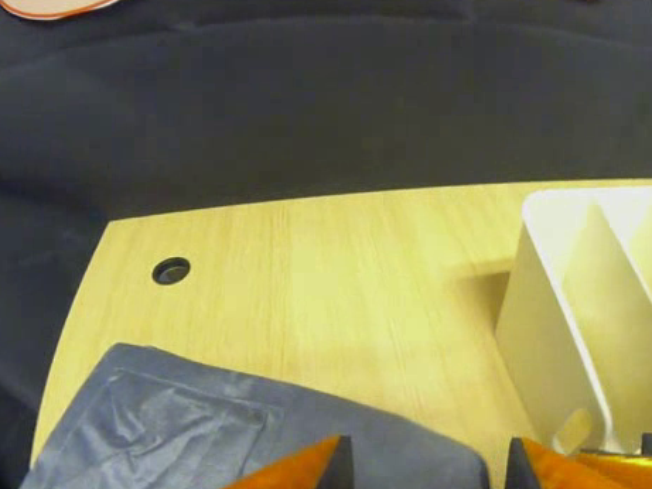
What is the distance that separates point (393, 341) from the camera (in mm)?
489

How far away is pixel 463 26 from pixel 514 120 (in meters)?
0.198

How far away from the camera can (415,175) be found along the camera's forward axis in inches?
27.48

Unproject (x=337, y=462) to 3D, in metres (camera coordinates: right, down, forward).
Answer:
(0.001, 0.083, 0.136)

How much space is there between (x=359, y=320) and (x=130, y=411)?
11.12 inches

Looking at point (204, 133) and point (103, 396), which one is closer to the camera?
point (103, 396)

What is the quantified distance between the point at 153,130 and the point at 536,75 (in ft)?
1.794

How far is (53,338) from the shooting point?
74.8cm

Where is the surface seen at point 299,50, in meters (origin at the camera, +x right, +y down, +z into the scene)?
(-0.045, -0.275, 0.521)

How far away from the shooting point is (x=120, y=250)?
65.9cm

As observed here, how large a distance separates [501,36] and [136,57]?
0.473m

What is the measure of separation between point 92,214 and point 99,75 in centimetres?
27.7

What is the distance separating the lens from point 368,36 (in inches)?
20.06

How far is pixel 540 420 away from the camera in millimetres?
363

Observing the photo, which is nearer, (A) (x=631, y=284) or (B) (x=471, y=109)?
(A) (x=631, y=284)

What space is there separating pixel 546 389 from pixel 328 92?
480mm

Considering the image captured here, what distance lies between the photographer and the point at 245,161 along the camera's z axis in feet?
2.133

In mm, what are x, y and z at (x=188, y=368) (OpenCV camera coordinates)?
(-149, 142, 445)

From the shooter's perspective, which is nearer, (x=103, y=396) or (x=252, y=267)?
(x=103, y=396)

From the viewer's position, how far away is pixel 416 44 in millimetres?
520

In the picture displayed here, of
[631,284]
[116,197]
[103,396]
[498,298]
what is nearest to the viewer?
[631,284]

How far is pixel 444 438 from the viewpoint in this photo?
35.4cm

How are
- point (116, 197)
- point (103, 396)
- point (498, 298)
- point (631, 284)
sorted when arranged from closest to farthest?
point (631, 284) → point (103, 396) → point (498, 298) → point (116, 197)
